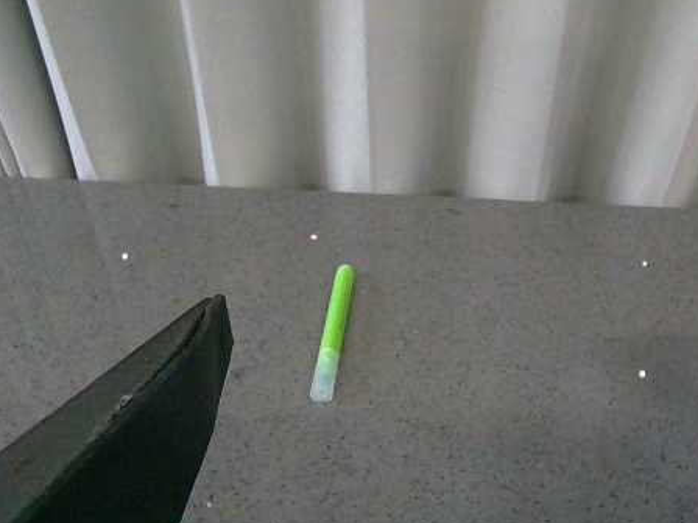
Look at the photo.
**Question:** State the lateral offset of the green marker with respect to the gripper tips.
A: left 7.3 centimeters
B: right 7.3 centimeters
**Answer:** A

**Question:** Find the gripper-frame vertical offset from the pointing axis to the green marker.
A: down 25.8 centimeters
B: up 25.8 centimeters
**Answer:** A

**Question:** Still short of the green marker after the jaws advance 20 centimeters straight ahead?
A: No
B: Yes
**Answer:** B

